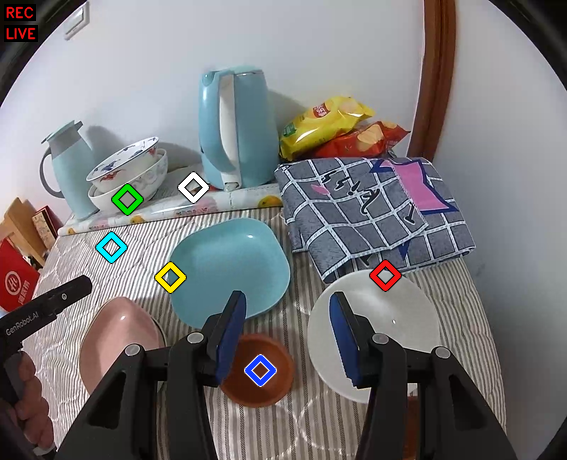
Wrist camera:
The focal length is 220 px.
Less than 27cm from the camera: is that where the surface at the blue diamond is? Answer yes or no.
Yes.
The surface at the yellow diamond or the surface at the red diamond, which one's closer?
Out of the surface at the red diamond and the surface at the yellow diamond, closest to the camera is the surface at the red diamond.
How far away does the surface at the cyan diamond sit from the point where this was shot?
The depth of the surface at the cyan diamond is 30.7cm.
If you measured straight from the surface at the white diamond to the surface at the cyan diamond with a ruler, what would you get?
The real-world distance between the surface at the white diamond and the surface at the cyan diamond is approximately 20.5cm.
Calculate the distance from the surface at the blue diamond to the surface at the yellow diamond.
Taking depth into account, the surface at the blue diamond and the surface at the yellow diamond are 14.8cm apart.
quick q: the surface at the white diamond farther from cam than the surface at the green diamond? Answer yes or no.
Yes.
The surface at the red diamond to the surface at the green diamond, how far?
Between the surface at the red diamond and the surface at the green diamond, the distance is 41.2cm.
